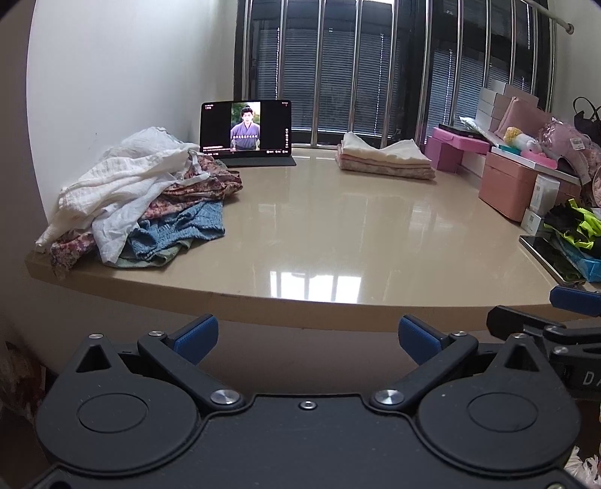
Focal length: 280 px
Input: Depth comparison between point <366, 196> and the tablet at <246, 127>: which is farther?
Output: the tablet at <246, 127>
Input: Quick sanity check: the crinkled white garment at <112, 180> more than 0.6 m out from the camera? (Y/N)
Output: N
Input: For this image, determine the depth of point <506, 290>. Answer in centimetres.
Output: 30.5 cm
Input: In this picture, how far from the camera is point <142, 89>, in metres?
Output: 0.492 m
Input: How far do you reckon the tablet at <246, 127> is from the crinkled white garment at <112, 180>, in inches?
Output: 20.5 in
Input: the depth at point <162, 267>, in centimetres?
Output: 31.7 cm
